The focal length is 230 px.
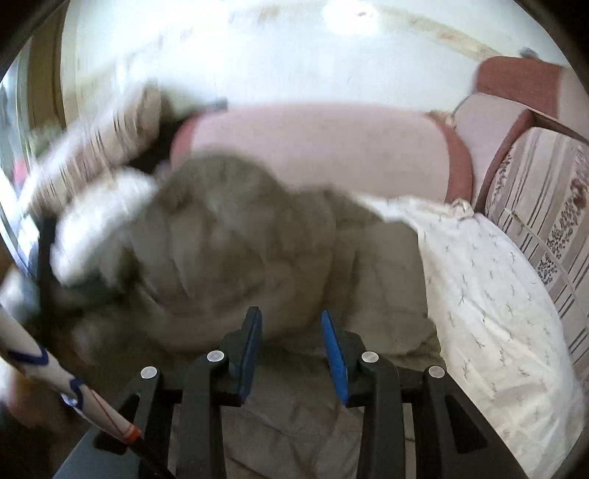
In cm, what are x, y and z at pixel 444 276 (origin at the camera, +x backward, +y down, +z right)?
(-28.2, 3.3, 23.2)

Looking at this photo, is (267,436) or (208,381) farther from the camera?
(267,436)

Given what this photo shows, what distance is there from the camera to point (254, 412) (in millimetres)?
150

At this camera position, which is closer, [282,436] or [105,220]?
[282,436]

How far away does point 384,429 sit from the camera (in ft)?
0.139

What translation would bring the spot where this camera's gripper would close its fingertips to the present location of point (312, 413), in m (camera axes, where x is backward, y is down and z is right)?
(-0.020, 0.091, 0.016)

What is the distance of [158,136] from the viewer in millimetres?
540

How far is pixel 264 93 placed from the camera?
620mm

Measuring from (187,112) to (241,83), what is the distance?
0.795 ft

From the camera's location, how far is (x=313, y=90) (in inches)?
23.46

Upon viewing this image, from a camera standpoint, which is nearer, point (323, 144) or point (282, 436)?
point (282, 436)

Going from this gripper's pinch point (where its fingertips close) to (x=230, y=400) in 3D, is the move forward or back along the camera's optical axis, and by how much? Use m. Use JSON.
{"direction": "back", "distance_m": 0.066}

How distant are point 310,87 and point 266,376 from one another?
2.545ft

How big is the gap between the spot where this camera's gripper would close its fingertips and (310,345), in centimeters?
7.6

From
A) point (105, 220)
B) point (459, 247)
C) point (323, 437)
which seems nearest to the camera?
point (323, 437)

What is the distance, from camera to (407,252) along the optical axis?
0.812ft

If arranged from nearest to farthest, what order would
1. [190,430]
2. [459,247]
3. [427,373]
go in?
[190,430] < [427,373] < [459,247]

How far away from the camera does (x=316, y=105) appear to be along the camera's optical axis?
489mm

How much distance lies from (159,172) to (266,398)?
681 millimetres

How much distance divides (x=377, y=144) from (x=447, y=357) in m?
0.438

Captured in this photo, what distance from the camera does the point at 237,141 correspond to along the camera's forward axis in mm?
474

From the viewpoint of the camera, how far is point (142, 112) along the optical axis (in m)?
0.447

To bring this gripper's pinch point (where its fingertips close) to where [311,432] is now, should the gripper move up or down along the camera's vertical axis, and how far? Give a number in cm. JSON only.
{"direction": "down", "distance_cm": 10.2}

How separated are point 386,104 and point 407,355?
74.9 centimetres

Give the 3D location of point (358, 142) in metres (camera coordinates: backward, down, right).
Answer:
(-0.441, -0.247, 0.151)

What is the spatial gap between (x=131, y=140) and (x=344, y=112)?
1.981 ft

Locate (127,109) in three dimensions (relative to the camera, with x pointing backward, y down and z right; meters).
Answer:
(-0.428, -0.422, -0.476)
